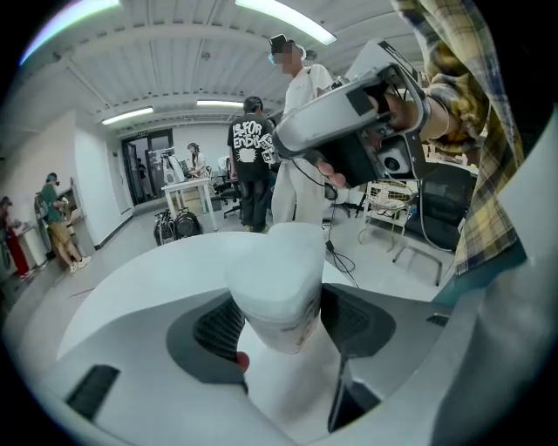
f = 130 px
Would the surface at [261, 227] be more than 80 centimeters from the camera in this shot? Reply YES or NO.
YES
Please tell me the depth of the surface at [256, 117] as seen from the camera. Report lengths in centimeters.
109.8 centimeters from the camera.
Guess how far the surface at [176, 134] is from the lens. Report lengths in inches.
Around 123.2 inches.
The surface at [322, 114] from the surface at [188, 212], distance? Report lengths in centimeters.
About 181.7 centimeters, straight-line.
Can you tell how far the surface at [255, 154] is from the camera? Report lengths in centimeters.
Approximately 123.2 centimeters.
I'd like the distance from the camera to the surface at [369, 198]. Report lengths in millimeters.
It's about 1281 millimeters away.
